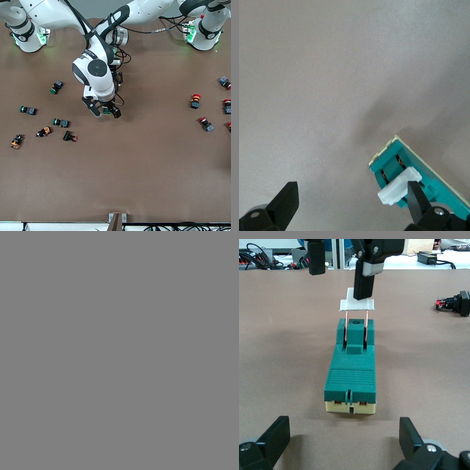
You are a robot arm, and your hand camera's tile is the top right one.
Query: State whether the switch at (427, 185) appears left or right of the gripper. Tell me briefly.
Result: The switch at (427, 185) lies to the gripper's right.
